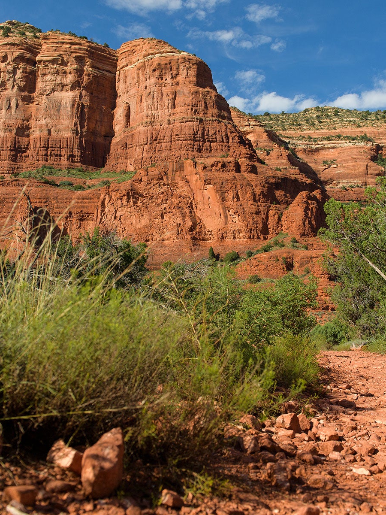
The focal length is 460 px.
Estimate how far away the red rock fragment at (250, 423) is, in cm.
327.5
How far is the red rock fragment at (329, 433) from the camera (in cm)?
338.9
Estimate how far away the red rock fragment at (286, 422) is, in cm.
347.3
